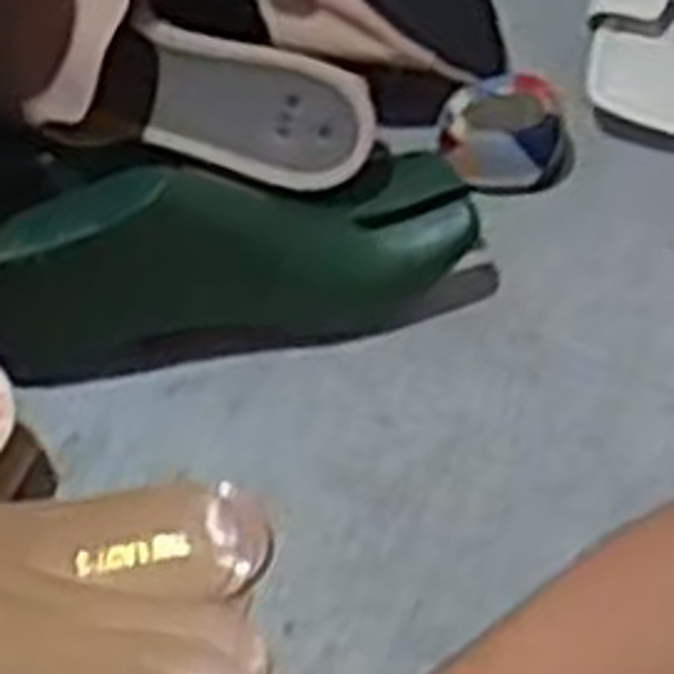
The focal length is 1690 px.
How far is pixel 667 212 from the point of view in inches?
31.66

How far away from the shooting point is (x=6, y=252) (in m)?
0.704

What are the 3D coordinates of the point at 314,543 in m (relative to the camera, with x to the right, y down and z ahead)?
(-0.009, 0.087, 0.711)

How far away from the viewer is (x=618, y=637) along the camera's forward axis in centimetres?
42.5

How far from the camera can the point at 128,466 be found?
0.736 meters

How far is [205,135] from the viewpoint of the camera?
0.747 metres

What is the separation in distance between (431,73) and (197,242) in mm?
143

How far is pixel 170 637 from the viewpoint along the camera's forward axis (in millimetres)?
678

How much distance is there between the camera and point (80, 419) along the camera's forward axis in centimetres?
75.1

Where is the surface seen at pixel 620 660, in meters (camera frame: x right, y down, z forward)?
(0.071, 0.080, 0.420)

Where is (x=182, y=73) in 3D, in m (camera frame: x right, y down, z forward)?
(-0.068, -0.116, 0.742)

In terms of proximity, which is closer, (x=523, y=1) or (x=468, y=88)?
(x=468, y=88)

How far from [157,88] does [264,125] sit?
0.167 ft

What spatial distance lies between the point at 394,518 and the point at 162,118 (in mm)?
204

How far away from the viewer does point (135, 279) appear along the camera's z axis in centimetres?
75.0

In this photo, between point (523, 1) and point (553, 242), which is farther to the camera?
point (523, 1)

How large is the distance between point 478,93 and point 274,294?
14.4 centimetres

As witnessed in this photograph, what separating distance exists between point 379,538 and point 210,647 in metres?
0.087

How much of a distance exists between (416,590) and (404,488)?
0.048 metres

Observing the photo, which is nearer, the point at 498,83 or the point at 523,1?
the point at 498,83

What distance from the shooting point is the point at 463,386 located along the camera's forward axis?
753mm
